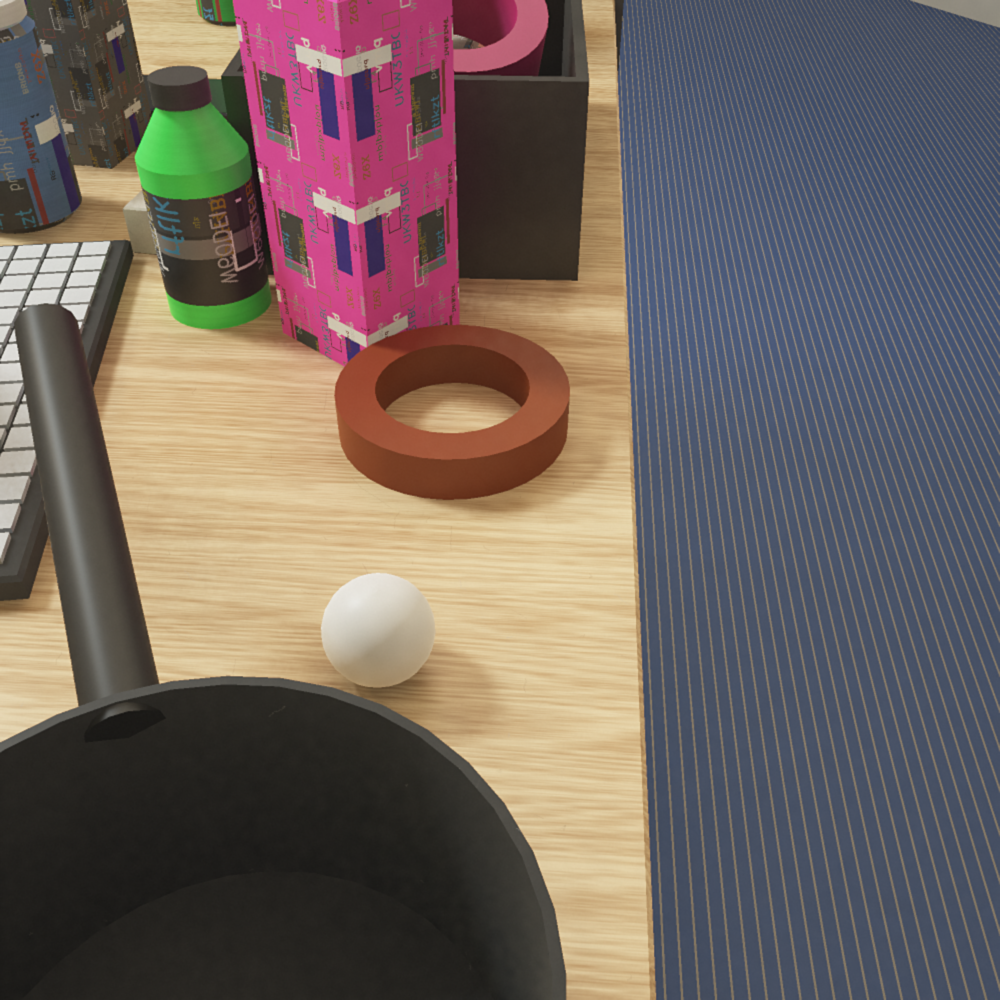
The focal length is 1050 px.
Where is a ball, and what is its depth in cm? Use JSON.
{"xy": [378, 630], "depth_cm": 37.6}
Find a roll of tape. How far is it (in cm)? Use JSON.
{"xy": [452, 454], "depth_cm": 47.4}
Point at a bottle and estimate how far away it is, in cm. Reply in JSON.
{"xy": [201, 205], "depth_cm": 55.2}
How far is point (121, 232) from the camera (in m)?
0.69
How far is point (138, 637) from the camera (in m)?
0.30
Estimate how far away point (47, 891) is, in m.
0.30
